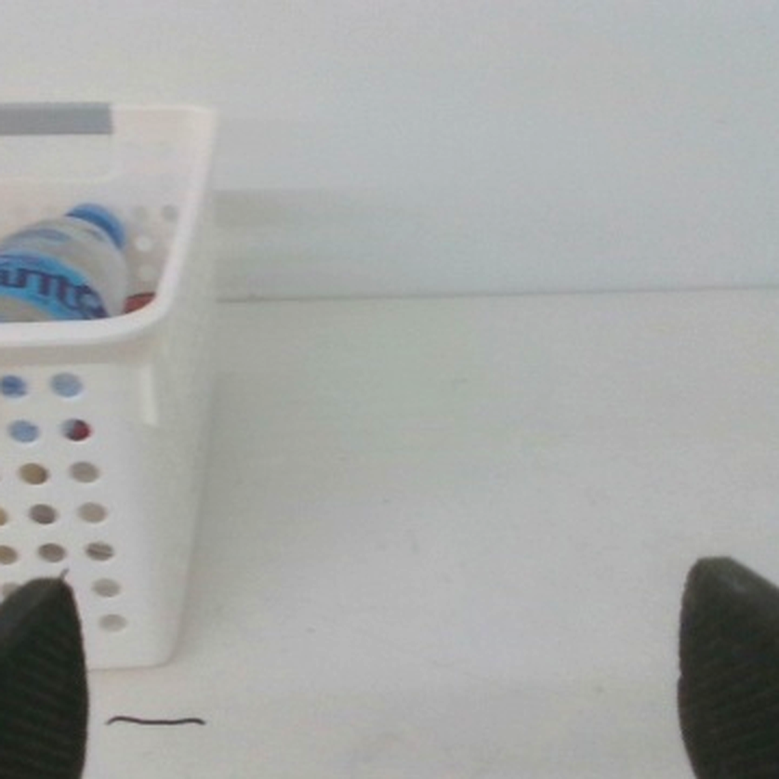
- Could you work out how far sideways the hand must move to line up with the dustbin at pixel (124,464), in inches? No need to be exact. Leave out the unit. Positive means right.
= -3
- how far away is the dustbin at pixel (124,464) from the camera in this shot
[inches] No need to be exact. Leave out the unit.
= 12
